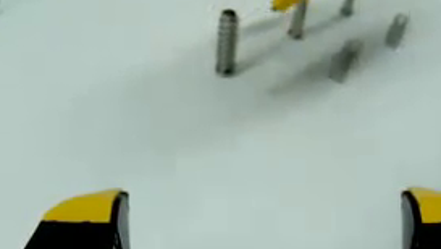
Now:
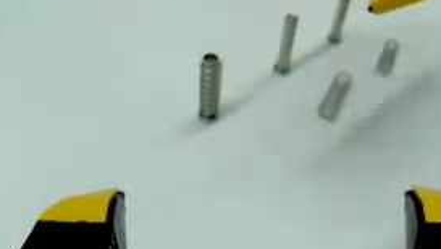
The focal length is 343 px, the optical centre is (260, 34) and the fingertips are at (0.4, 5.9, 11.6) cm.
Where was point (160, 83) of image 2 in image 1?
[180, 41]
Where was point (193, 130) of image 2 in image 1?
[209, 82]
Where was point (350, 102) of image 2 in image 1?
[358, 66]
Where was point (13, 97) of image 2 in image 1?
[40, 53]
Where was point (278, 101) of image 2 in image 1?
[291, 62]
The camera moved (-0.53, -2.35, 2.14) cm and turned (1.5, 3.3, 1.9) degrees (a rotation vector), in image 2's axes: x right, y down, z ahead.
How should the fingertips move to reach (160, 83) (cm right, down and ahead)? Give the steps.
Match in image 1: (180, 41)
Lens distortion: small
Without the rotation = (180, 41) rotated by (-1.5, -3.3, -1.9) degrees = (159, 53)
Shift in y = 53 - 83 = -30 px
Pixels from centre = 53 - 34 = 19 px
Depth = (focal length × move down - pixels from centre × move ahead) / shift = (343 × (-2.35) - 19 × 2.14) / (-30) = (-806.05 - 40.66) / (-30) = -846.71 / (-30) = 28.2 cm
Right of the camera ≈ -8.5 cm
Down from the camera ≈ 4.1 cm
From the fingertips = (right, down, depth) - fingertips = (-8.5, 4.1, 28.2) - (0.4, 5.9, 11.6) = (-8.9, -1.8, 16.6) cm
Is that point where the fingertips would close? no
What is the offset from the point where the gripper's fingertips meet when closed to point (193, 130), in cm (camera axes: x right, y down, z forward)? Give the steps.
Match in image 1: (209, 82)
Lens distortion: too large to triangulate
Estimated depth ≈ 24.5 cm
Right of the camera ≈ -5.0 cm
Down from the camera ≈ 7.1 cm
From the fingertips = (right, down, depth) - fingertips = (-5.0, 7.1, 24.5) - (0.4, 5.9, 11.6) = (-5.4, 1.2, 12.9) cm
Is that point where the fingertips would close? no
